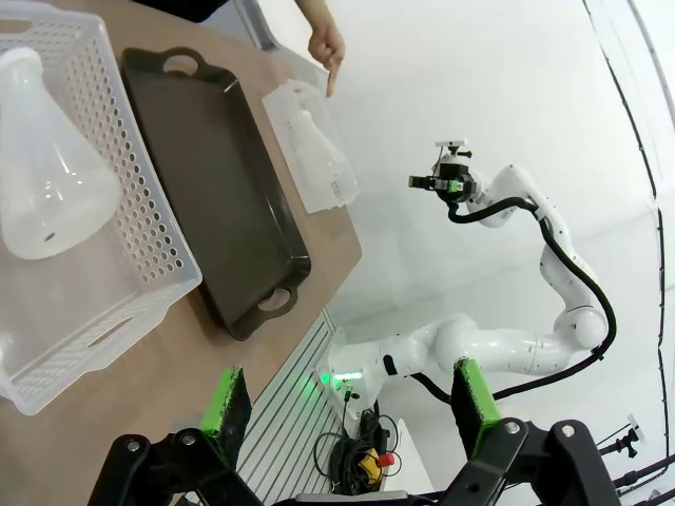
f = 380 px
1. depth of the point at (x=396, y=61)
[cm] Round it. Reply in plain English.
The range from the camera to the point at (x=396, y=61) is 145 cm.
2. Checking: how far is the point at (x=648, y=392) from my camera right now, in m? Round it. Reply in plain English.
The point at (x=648, y=392) lies at roughly 1.63 m from the camera.
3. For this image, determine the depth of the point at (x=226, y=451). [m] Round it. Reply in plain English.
The z-distance from the camera to the point at (x=226, y=451) is 0.10 m.
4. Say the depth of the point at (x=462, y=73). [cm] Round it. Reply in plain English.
From where the picture was taken, the point at (x=462, y=73) is about 140 cm away.
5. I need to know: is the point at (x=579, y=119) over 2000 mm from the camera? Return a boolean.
false
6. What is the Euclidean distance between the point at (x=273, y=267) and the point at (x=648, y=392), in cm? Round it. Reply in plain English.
A straight line from the point at (x=273, y=267) to the point at (x=648, y=392) would be 235 cm long.
